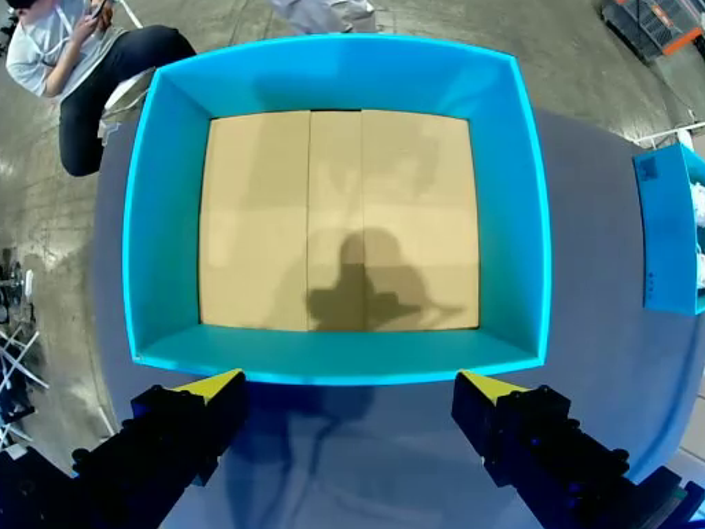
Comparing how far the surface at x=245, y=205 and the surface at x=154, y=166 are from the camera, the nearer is the surface at x=154, y=166.
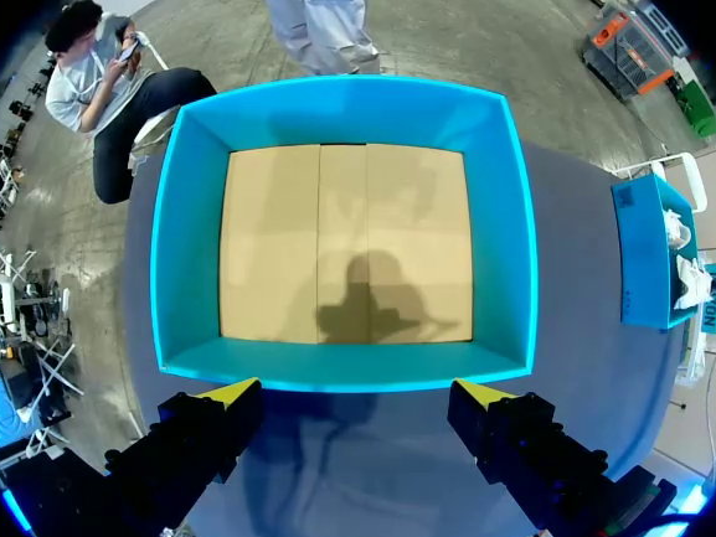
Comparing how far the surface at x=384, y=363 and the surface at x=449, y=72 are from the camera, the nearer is the surface at x=384, y=363.
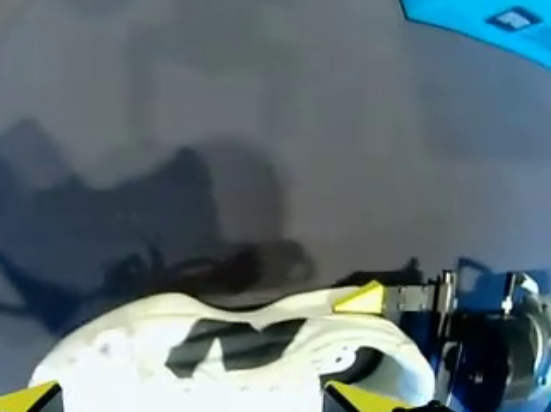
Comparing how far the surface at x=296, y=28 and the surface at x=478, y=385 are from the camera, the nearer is the surface at x=478, y=385.
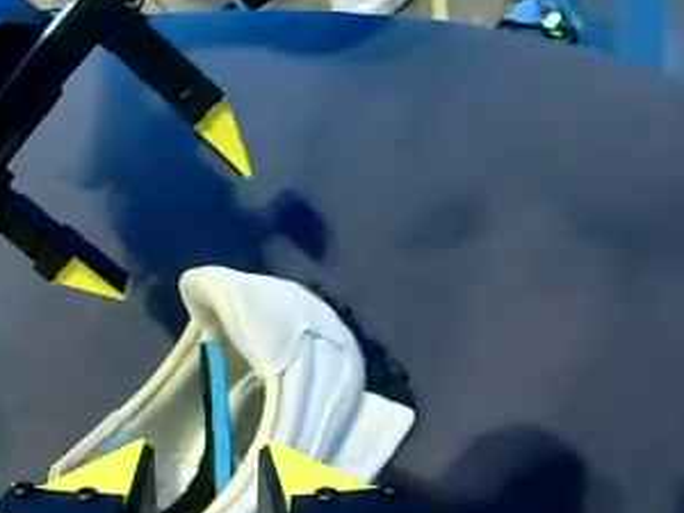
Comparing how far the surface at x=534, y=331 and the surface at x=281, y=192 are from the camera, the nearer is the surface at x=534, y=331.
